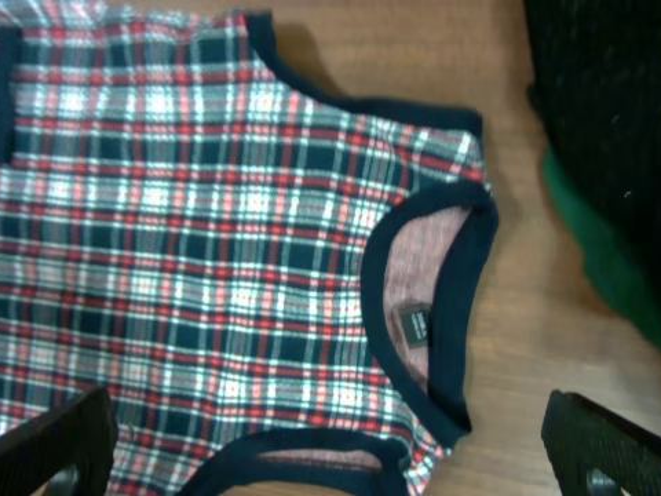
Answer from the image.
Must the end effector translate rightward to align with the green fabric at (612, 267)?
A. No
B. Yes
B
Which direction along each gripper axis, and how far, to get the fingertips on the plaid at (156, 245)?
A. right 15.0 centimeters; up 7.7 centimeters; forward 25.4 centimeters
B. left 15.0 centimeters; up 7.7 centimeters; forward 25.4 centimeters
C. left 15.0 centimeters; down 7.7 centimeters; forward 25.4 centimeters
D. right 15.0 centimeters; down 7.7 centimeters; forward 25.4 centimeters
C
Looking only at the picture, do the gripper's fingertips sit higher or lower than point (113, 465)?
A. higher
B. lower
A
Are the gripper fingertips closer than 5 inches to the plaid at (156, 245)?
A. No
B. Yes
A
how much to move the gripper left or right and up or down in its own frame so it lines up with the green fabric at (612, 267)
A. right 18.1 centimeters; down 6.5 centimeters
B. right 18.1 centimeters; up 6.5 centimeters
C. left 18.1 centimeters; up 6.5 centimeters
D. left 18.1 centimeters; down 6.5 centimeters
A
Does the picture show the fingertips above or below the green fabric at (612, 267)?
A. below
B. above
A
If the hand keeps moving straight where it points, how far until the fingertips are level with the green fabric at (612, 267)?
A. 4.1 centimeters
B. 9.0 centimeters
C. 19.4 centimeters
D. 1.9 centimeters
C
